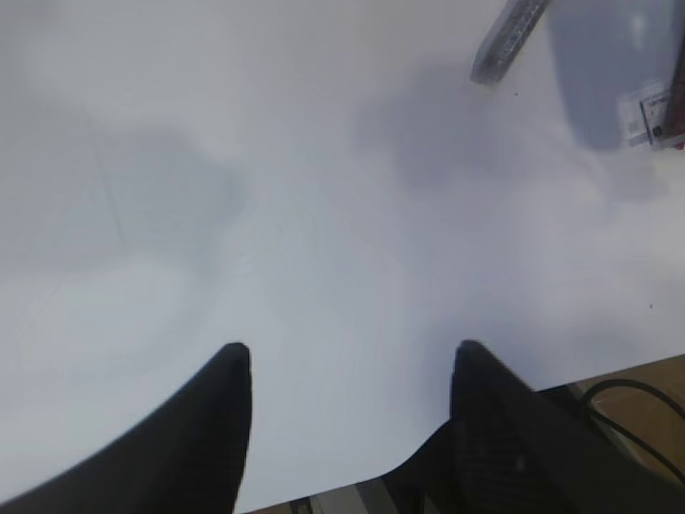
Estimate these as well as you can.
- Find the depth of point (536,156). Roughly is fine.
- I'd estimate 12 inches.
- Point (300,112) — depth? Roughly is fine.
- 11 inches from the camera.
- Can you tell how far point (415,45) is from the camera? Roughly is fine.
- Looks like 11 inches.
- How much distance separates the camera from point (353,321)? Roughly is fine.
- I'd say 11 inches.
